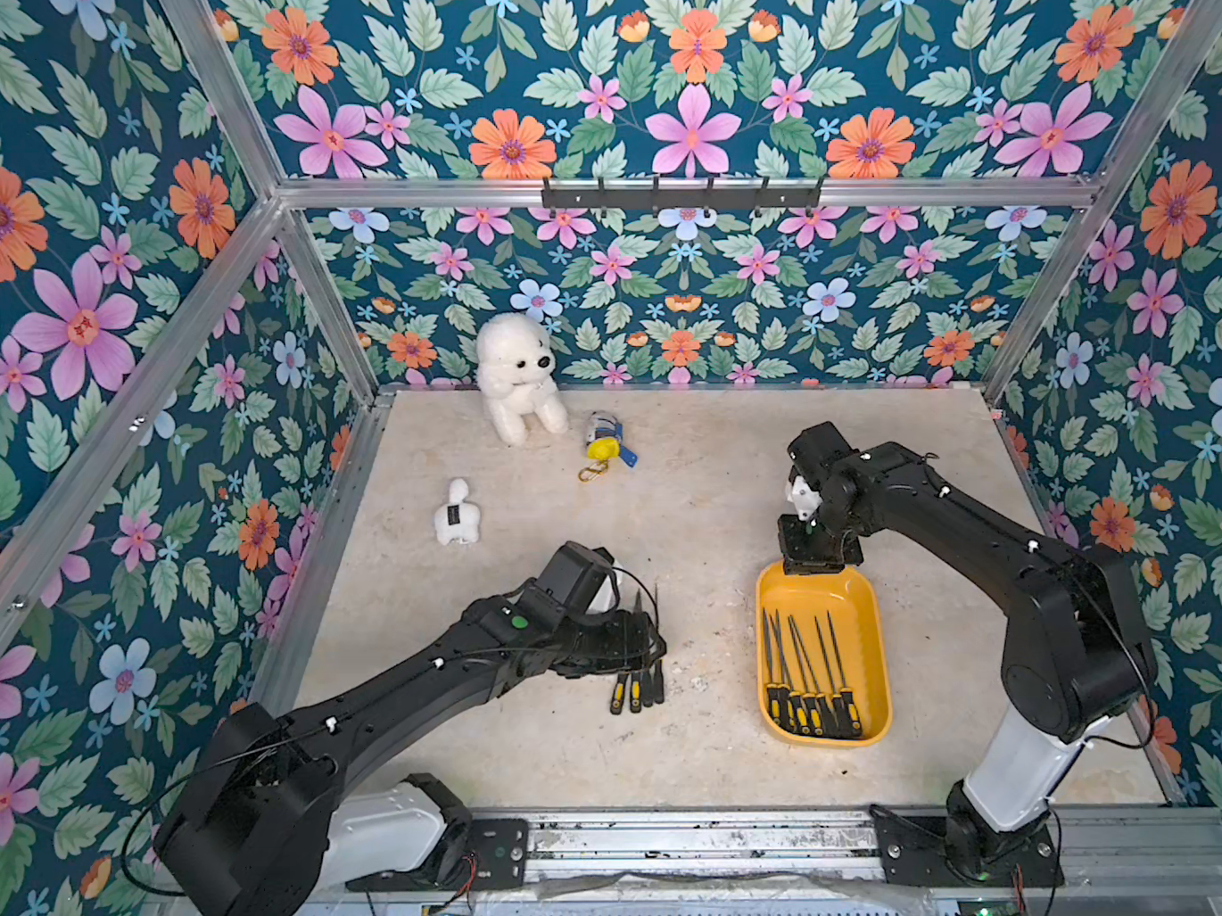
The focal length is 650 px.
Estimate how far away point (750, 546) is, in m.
1.02
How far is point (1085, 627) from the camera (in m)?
0.53
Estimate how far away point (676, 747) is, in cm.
83.3
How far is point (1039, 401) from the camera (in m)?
1.13
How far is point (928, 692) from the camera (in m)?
0.88
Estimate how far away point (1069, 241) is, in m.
1.00
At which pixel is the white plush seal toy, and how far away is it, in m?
(516, 360), 1.031 m
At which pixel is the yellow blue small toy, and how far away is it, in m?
(602, 437), 1.096 m
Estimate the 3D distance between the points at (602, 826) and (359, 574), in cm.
50.8
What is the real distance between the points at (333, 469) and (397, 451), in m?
0.13
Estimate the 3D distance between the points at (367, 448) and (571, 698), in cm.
60.6
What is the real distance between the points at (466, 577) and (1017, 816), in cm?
73.9
